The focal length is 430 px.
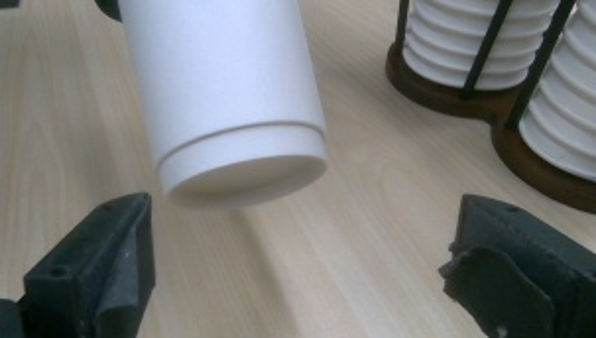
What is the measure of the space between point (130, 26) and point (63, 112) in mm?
170

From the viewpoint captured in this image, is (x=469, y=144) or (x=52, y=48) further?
(x=52, y=48)

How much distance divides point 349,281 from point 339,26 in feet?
0.852

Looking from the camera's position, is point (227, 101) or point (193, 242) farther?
point (193, 242)

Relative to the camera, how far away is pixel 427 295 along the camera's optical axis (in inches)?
7.72

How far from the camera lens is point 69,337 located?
0.058 m

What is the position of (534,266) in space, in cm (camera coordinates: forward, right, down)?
(7.2, 3.8, 1.6)

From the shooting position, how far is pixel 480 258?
83 mm

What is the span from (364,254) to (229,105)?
11.7 cm

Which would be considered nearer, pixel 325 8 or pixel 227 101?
pixel 227 101

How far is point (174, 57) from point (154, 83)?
0.43 inches

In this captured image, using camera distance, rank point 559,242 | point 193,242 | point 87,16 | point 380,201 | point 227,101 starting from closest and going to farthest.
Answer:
point 559,242 < point 227,101 < point 193,242 < point 380,201 < point 87,16

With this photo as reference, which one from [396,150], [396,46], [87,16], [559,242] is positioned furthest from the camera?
[87,16]

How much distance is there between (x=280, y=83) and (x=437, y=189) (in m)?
0.147

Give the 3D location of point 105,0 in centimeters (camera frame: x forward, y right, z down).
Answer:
(16.9, -7.8, -6.8)

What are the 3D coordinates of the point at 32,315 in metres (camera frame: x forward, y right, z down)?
(0.058, -0.038, 0.021)

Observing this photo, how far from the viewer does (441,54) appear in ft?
0.943

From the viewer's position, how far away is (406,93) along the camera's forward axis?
311mm

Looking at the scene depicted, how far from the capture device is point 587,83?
220mm

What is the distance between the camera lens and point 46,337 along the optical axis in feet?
0.190

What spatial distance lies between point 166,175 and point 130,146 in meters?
0.142

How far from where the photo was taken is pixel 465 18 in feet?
0.878

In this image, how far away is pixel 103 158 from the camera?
249mm
